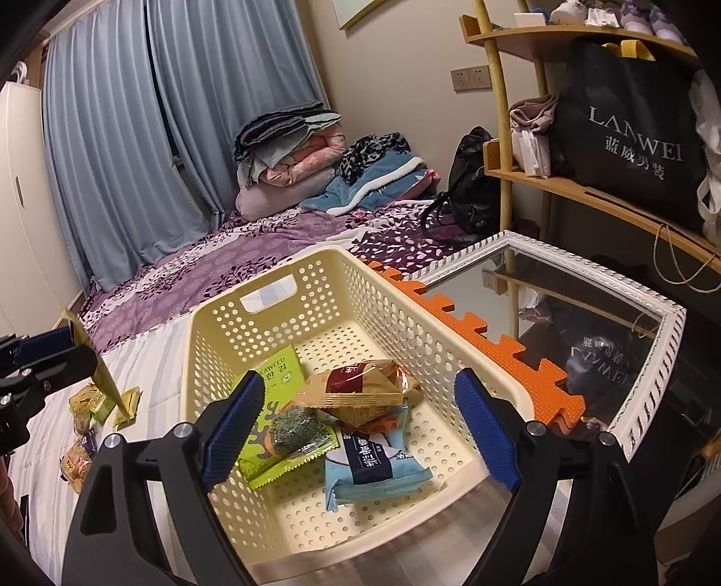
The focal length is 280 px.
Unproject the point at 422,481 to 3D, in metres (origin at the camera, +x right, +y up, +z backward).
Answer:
(0.042, -0.124, -0.155)

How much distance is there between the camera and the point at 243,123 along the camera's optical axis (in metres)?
1.366

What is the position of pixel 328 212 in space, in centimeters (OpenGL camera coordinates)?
(-12.9, 35.5, -111.5)

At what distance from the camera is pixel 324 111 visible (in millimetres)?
1167

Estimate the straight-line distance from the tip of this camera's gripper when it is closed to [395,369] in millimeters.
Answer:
97

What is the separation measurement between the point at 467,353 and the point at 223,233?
1.436 meters

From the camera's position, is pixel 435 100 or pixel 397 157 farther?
pixel 397 157

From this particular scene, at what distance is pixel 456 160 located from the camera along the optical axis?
77.3 cm

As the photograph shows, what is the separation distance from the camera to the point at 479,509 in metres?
0.145

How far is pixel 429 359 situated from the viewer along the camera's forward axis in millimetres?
198

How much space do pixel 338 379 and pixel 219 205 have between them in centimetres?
154.9

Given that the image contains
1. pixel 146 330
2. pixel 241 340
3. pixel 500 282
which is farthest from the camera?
pixel 146 330

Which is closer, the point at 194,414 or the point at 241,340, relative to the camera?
the point at 194,414

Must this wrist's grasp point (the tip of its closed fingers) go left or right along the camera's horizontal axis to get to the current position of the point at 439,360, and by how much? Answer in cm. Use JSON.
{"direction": "right", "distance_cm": 5.5}

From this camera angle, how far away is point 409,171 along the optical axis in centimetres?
108.5

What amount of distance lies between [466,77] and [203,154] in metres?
1.377

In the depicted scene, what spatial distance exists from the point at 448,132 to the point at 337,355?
981 mm

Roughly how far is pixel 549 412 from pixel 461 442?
89mm

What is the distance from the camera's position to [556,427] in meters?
0.188

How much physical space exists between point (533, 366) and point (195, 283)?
101.3 cm

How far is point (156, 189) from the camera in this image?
1157 mm

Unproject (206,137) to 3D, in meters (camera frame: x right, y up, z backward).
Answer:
(-0.876, 0.913, -1.211)

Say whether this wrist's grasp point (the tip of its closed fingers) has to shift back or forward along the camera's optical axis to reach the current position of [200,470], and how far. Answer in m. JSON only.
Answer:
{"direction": "back", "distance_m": 0.073}

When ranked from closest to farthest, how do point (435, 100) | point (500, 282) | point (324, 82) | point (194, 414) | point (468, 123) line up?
point (194, 414) < point (500, 282) < point (468, 123) < point (435, 100) < point (324, 82)

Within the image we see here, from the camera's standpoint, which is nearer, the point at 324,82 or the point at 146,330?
the point at 146,330

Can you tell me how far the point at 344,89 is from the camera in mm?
1296

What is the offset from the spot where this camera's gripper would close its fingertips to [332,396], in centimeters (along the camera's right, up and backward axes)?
(-2.1, -3.5, -6.0)
